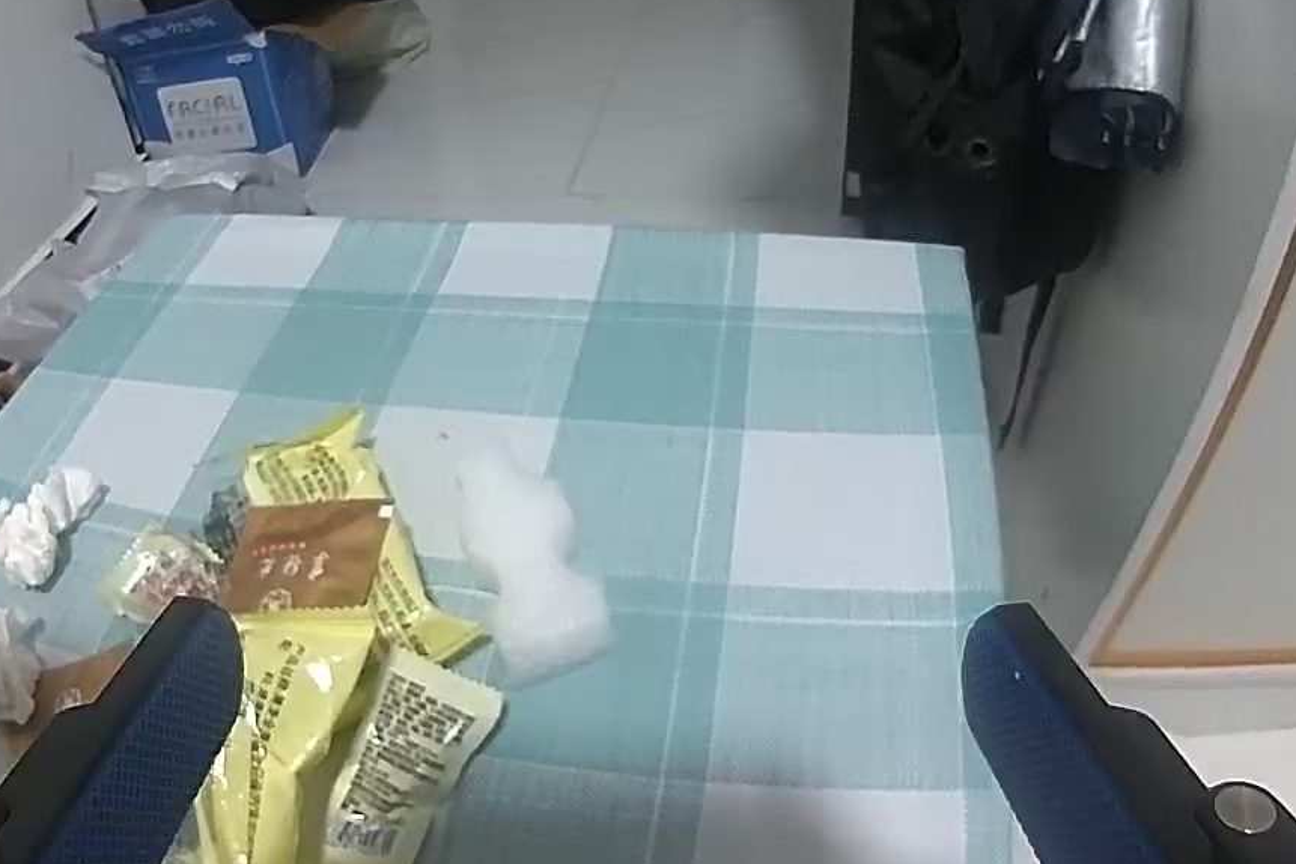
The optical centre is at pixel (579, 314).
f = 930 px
Question: Where is the white tissue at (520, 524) located with respect to the camera? Answer as x, y, z in inches, with axes x right, y down, z forward.
Answer: (-1.1, 2.2, 11.6)

